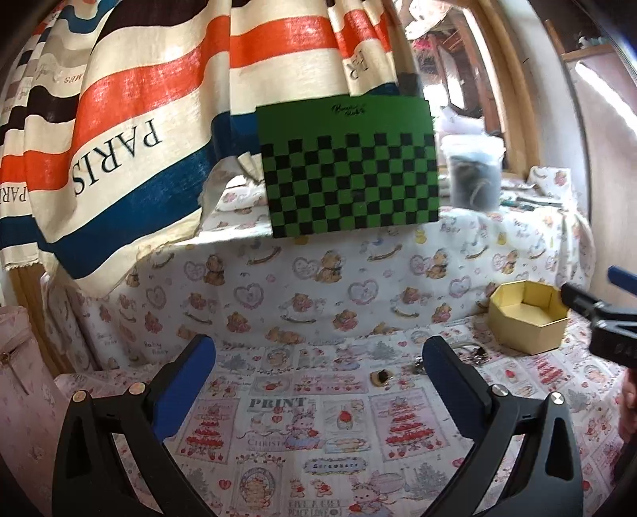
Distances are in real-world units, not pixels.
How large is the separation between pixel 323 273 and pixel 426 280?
0.13m

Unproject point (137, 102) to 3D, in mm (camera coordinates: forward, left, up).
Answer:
(170, 201, 183)

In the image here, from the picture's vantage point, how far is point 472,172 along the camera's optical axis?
255 millimetres

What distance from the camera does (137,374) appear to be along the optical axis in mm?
250

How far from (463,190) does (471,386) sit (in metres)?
0.29

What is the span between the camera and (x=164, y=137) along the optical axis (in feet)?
0.69

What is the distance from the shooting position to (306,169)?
0.690ft

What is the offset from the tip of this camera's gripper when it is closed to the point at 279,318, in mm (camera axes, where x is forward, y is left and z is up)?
(154, 44, -28)

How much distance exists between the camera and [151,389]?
2.40 inches

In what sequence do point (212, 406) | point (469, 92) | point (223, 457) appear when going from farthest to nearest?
point (469, 92), point (212, 406), point (223, 457)

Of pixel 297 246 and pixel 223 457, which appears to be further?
pixel 297 246

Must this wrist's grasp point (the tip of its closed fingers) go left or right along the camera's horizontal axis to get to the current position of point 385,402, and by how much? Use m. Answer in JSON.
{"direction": "right", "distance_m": 0.062}

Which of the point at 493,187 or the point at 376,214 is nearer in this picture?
the point at 376,214

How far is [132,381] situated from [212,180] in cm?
28.0

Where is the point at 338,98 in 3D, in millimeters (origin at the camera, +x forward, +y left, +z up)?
(186, -20, 154)

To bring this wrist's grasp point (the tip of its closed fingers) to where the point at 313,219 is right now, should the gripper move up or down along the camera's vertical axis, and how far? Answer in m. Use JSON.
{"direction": "up", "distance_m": 0.078}

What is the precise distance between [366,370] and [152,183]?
309mm

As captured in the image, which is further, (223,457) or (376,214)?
(376,214)

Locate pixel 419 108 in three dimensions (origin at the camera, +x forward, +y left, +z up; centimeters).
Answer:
(18.8, -10.0, 15.4)

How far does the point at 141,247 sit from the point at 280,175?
20.0 cm

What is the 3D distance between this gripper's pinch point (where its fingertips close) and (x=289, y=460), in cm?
11.4

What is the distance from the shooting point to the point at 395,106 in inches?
7.42

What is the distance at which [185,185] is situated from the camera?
0.24 m

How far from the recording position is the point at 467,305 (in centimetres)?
29.1

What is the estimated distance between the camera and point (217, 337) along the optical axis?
29.3 centimetres

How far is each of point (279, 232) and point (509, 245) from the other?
30.3 centimetres

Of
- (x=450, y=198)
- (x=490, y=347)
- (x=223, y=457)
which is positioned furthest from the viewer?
(x=450, y=198)
